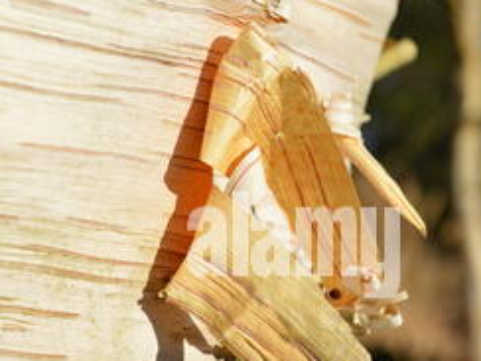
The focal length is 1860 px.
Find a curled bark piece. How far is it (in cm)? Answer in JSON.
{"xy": [290, 158], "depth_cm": 54.0}
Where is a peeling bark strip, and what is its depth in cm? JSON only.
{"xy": [292, 229], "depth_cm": 54.3}
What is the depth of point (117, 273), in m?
0.528
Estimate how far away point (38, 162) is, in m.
0.511
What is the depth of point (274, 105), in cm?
53.6
